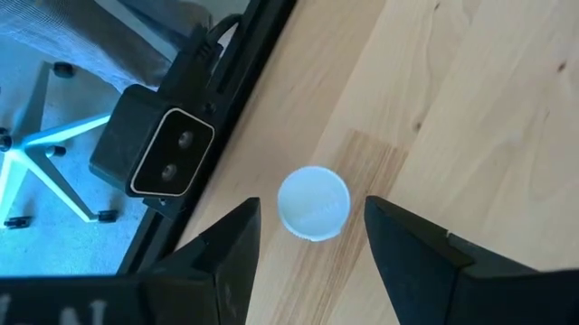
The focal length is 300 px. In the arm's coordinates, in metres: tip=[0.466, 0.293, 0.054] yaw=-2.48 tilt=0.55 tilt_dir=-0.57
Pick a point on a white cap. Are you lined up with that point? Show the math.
White cap: pixel (314, 203)
Going straight down, the gripper lands at: (315, 211)
Gap right in the image ≈ 0.000 m
Gap up in the image ≈ 0.003 m
Image right, in the arm's axes = (cos(yaw), sin(yaw)) = (cos(-2.48), sin(-2.48)) = (-0.789, -0.614)
Image up, in the arm's axes = (-sin(yaw), cos(yaw)) = (0.614, -0.789)
Move = gap right × image right + gap up × image up = 0.000 × (-0.789, -0.614) + 0.003 × (0.614, -0.789) = (0.002, -0.002) m
New position = tip + move = (0.466, 0.293) + (0.002, -0.002) = (0.468, 0.291) m
Length of the move = √(0.002² + (-0.002)²) = 0.003 m
Lined up (within 0.02 m)? 0.003 < 0.02, so yes
